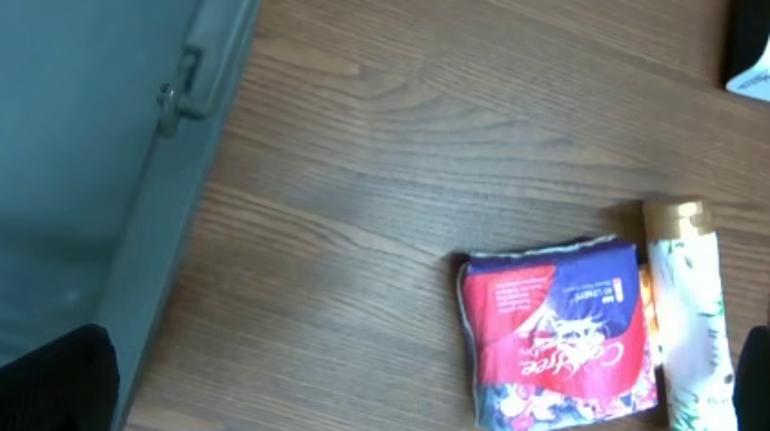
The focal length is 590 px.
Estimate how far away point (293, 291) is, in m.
0.439
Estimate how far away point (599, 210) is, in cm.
49.2
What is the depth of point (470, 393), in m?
0.453
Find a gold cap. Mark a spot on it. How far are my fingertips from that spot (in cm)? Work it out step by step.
Where the fingertips would meet: at (410, 359), depth ≈ 9.5 cm
Gold cap: at (678, 219), depth ≈ 44.0 cm
Ahead = object depth − fingertip depth = 44.0 − 9.5 = 34.5 cm
Right of the fingertips ≈ 19.6 cm
Down from the fingertips ≈ 1.7 cm
Total distance = √(ahead² + right² + down²) = √(34.5² + 19.6² + 1.7²) = 39.7 cm
